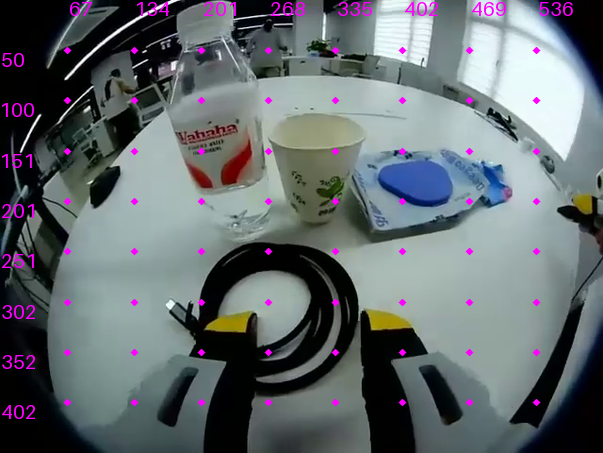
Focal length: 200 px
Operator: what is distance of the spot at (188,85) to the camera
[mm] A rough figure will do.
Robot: 67 mm.
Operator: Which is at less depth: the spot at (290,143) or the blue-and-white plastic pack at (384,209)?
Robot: The spot at (290,143).
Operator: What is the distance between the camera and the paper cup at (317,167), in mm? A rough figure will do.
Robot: 125 mm.
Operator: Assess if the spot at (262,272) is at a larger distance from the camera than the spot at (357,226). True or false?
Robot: False.
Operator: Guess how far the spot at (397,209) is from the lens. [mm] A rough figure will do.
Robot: 185 mm.
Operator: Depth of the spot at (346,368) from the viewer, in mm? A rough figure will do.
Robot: 105 mm.
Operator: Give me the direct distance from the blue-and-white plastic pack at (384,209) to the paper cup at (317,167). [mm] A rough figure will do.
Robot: 94 mm.
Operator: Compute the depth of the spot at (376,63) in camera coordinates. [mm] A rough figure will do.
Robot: 2080 mm.
